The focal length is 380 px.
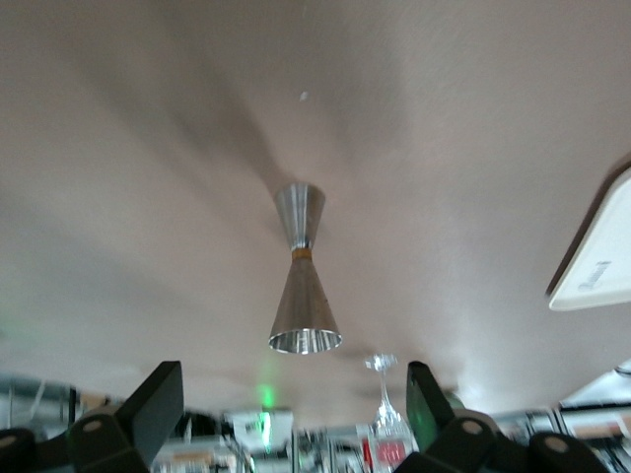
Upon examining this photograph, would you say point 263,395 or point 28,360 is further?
point 263,395

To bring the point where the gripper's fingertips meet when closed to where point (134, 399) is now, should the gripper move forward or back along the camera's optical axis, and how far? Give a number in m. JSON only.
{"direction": "back", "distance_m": 0.044}

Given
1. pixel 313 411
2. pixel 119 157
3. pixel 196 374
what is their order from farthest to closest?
1. pixel 313 411
2. pixel 196 374
3. pixel 119 157

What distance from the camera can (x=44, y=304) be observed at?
44.4cm

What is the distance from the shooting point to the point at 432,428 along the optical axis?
11.6cm

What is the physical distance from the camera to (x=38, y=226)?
0.32 meters

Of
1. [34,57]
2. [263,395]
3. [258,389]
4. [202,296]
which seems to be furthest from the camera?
[263,395]

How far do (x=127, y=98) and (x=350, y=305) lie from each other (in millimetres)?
358

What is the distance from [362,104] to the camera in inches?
8.95

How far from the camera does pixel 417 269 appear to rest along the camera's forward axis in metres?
0.42

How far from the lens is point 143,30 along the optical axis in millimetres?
183

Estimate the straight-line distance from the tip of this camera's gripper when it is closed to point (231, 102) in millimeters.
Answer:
159

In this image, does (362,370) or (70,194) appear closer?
(70,194)

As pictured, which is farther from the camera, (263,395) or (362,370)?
(263,395)

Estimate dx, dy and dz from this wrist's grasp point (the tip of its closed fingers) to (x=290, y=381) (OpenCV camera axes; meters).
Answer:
(-0.055, 0.262, 0.713)

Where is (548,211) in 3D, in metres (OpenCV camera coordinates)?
(0.202, -0.026, 0.333)

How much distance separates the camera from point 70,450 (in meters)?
0.10

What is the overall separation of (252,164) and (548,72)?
18.8 centimetres

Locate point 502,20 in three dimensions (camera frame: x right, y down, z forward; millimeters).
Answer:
(91, -109, 187)

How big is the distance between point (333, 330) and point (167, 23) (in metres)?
0.18

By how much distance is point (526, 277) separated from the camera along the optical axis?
0.45 m

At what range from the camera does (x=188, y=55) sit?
0.20m

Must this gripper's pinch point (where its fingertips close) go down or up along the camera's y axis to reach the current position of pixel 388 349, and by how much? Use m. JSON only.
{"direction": "down", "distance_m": 0.131}

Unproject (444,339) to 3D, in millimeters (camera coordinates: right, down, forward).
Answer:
(213, 168, 647)

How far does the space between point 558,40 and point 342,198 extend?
0.545 feet

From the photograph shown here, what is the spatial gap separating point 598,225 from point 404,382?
28.17 inches

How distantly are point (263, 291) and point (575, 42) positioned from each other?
354mm
